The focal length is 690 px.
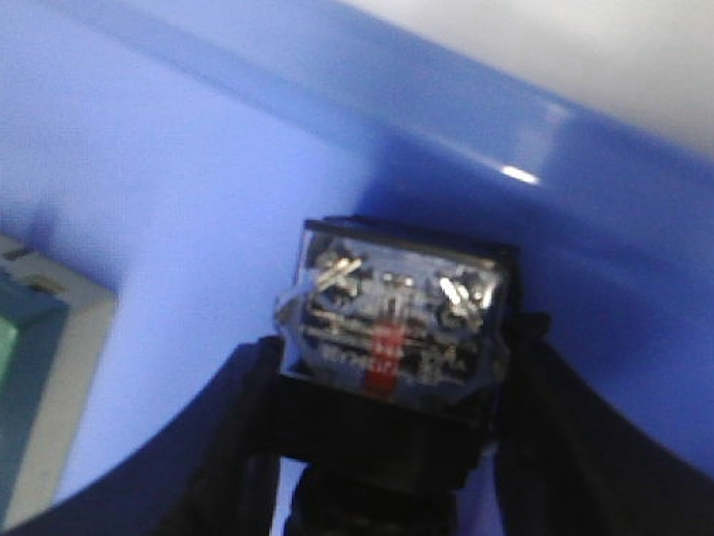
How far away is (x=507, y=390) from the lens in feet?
0.37

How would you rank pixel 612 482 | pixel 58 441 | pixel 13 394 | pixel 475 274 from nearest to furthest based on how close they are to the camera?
1. pixel 612 482
2. pixel 475 274
3. pixel 13 394
4. pixel 58 441

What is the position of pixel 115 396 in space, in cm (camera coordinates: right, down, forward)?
(-5.4, 2.9, 16.3)

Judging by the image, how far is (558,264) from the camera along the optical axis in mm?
126

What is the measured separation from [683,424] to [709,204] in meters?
0.05

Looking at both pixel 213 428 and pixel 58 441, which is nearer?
pixel 213 428

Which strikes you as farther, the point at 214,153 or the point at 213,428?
the point at 214,153

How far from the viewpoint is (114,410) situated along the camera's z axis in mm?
163

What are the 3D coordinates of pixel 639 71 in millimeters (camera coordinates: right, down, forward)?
(50, -35, 119)

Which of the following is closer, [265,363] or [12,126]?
[265,363]

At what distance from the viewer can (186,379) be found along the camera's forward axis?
0.512 ft

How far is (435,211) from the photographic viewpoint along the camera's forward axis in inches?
5.13

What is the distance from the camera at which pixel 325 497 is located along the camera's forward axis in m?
0.11

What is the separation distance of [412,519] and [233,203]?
72 millimetres

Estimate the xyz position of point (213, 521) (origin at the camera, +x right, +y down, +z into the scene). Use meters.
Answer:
(-0.016, 0.029, 0.083)

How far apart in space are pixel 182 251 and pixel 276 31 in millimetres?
61

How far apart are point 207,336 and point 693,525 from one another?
0.354 ft

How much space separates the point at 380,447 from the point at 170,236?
7.1 cm

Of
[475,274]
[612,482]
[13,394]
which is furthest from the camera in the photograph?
[13,394]

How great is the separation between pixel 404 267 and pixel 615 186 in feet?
0.11

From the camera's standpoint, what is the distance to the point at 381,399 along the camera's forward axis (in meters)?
0.11

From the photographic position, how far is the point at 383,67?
0.10 m

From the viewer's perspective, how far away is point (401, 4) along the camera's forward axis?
5.12 inches
